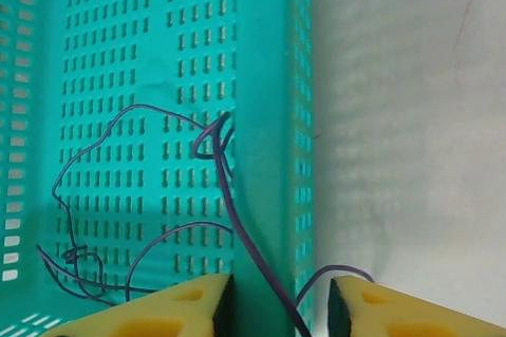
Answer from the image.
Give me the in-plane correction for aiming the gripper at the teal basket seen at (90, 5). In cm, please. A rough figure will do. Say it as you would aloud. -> twelve centimetres to the left; three centimetres up
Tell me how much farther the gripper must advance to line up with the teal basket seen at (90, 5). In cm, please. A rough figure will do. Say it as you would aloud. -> twenty centimetres
